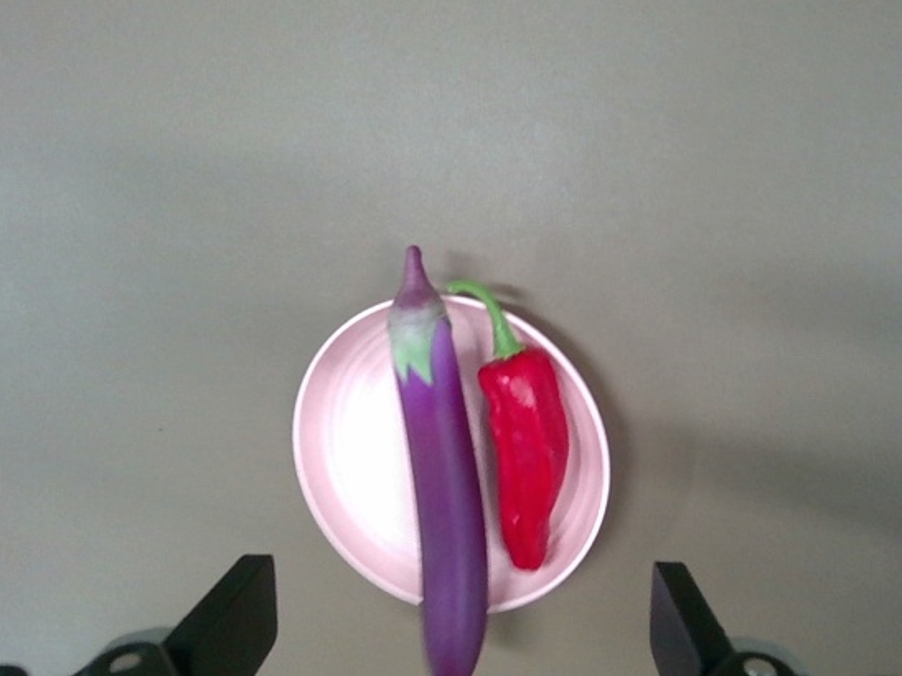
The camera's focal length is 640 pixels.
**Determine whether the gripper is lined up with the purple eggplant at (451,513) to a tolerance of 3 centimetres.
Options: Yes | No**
No

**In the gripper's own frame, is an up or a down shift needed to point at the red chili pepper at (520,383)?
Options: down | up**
up

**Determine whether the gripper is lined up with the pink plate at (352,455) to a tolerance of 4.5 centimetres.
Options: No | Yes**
No

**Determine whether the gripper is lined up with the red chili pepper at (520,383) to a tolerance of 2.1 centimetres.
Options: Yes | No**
No

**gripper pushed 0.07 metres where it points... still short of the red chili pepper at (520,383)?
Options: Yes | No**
Yes

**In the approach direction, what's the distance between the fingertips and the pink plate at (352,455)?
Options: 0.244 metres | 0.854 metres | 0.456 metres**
0.244 metres

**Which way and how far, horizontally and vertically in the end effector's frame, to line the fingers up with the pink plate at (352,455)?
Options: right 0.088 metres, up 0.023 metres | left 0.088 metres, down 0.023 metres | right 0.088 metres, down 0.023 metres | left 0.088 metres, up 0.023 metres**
left 0.088 metres, down 0.023 metres

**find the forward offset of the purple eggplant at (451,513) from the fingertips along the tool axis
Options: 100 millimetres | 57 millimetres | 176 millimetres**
176 millimetres

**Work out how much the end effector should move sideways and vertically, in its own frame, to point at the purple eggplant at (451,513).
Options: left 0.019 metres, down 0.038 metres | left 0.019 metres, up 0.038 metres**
left 0.019 metres, down 0.038 metres

